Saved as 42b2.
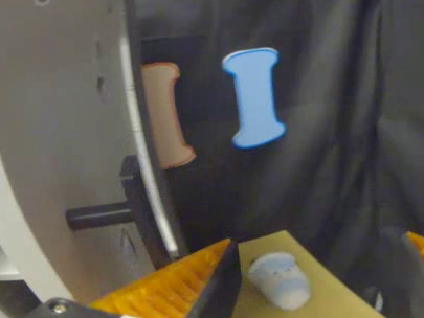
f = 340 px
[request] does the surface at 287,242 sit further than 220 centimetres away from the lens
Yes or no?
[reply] no
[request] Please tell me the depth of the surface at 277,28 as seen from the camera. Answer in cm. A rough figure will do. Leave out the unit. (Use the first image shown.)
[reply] 84
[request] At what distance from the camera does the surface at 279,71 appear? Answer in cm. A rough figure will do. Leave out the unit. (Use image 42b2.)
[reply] 88
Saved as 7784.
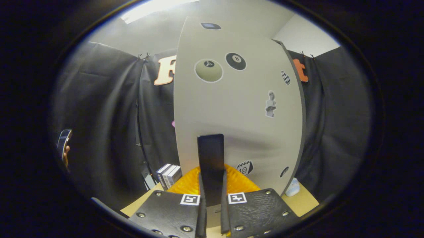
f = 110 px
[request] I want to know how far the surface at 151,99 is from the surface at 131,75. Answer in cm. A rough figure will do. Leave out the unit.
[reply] 29
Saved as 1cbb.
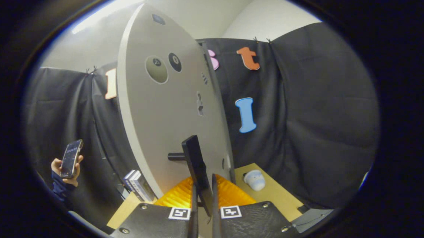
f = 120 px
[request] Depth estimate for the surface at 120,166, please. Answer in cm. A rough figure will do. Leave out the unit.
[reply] 68
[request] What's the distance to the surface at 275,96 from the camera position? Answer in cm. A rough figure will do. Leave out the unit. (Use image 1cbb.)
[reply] 88
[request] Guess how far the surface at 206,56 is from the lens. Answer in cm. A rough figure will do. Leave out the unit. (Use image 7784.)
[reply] 14
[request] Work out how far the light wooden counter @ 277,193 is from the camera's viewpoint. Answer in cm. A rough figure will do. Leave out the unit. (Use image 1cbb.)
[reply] 50
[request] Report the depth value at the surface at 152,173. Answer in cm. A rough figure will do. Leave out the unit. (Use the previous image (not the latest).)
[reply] 71
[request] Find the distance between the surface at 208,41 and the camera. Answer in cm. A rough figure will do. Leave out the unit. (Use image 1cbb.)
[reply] 81
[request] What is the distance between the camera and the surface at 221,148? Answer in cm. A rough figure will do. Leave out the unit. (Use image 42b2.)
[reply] 94
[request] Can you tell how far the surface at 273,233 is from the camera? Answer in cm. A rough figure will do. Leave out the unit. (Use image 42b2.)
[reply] 106
